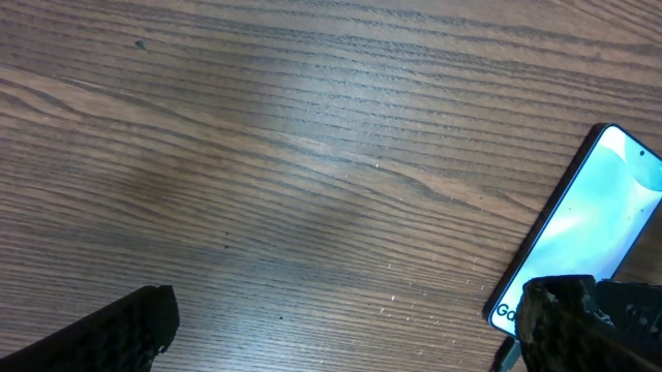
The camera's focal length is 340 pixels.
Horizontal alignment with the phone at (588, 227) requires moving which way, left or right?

Right

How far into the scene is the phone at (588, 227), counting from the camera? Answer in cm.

Approximately 22.8 cm

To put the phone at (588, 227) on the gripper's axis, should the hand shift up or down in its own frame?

Down

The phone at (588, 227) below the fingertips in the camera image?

No

